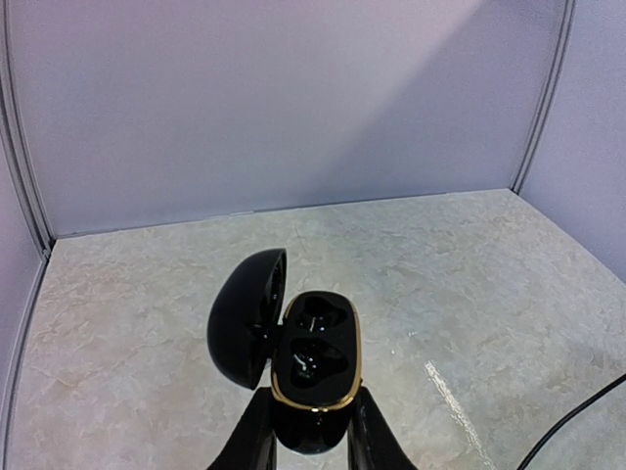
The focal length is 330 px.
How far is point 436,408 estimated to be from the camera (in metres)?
0.317

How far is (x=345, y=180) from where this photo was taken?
2.164 ft

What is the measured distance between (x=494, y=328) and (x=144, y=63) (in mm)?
640

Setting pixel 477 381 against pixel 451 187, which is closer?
pixel 477 381

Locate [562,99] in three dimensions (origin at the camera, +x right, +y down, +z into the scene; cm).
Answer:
(69.5, -36.1, 68.4)

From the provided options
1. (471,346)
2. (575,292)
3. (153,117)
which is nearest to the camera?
(471,346)

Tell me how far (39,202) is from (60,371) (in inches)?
12.49

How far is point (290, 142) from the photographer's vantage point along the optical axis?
569 mm

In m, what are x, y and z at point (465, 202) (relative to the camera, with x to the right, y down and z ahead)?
(0.370, -0.068, 0.737)

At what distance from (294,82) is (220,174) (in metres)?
0.201

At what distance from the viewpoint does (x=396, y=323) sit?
42.0cm

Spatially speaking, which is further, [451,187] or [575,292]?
[451,187]

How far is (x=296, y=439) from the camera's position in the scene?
0.074m

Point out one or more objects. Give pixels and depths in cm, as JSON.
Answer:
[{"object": "black charging case", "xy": [318, 352], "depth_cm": 7.9}]

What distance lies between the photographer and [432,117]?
0.643 m

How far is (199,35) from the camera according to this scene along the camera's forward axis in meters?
0.412

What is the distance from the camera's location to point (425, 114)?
632mm

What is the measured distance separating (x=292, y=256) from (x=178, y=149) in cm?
25.4
